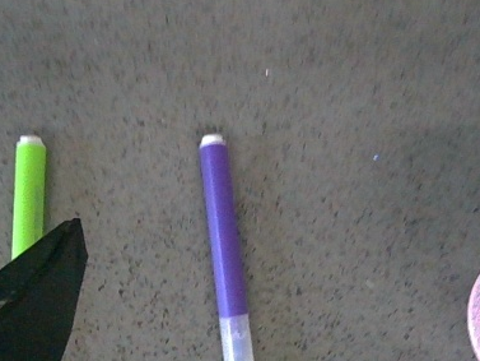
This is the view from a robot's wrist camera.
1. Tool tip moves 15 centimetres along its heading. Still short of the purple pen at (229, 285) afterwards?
No.
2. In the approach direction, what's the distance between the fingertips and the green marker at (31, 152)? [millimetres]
160 millimetres.
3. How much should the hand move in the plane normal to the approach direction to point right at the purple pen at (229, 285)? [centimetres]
Left by 1.2 centimetres and down by 13.2 centimetres.
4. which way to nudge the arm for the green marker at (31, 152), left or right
Left.
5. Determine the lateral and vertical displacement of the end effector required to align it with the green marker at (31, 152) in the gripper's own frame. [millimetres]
Left by 122 millimetres and down by 80 millimetres.
